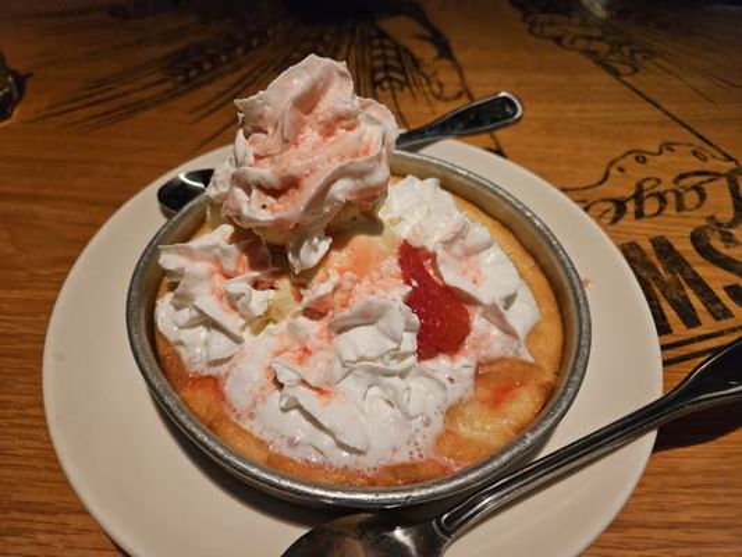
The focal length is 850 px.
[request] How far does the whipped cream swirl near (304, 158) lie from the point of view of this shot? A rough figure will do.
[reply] 27 centimetres
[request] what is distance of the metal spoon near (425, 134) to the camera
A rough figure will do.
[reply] 40 centimetres
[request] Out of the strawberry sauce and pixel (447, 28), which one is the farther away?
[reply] pixel (447, 28)
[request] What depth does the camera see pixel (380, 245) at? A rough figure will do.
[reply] 29 centimetres
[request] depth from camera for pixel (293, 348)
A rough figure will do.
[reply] 28 centimetres
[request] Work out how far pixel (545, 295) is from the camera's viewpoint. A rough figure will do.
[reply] 31 centimetres
